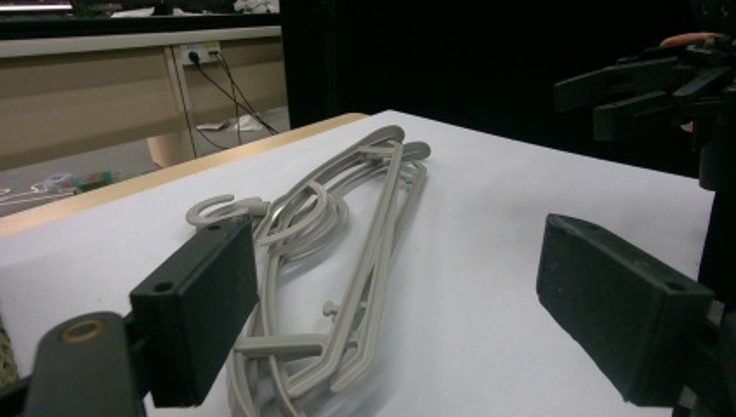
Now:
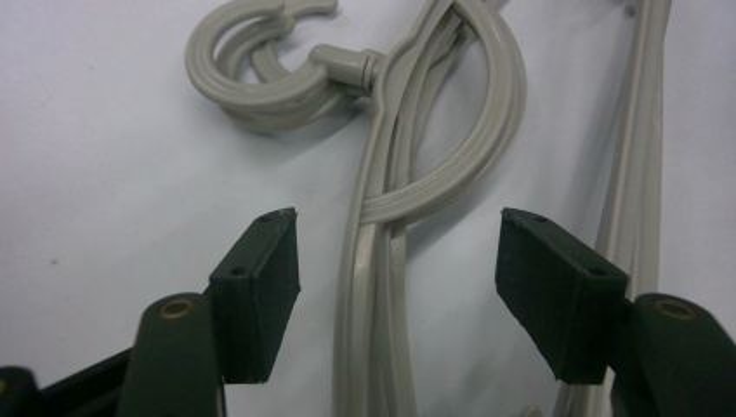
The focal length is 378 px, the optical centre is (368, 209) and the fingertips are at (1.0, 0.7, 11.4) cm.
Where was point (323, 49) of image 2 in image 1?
[247, 200]
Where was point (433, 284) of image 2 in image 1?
[299, 290]
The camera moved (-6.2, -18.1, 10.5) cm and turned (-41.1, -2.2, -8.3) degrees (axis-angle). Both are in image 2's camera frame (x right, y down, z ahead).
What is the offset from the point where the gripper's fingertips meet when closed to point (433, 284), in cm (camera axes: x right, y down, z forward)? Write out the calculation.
Same point in image 1: (299, 290)
Lens distortion: small
Corrected for the turn = (299, 290) rotated by (41.1, 2.2, 8.3) degrees = (317, -11)
Disparity in y = -11 - 284 = -295 px
Pixels from centre = -11 - 209 = -220 px
Depth = (focal length * move down - pixels from centre * move ahead) / disparity = (378 * (-18.1) - (-220) * 10.5) / (-295) = (-6841.8 - (-2310)) / (-295) = -4531.8 / (-295) = 15.4 cm
Right of the camera = (x - centre x) * depth / focal length = (433 - 368) * 15.4 / 378 = 2.6 cm
Down from the camera = (y - centre y) * depth / focal length = (284 - 209) * 15.4 / 378 = 3.1 cm
From the fingertips = (right, down, depth) - fingertips = (2.6, 3.1, 15.4) - (1.0, 0.7, 11.4) = (1.6, 2.4, 4.0) cm
If I closed now, would that point be between the fingertips? no
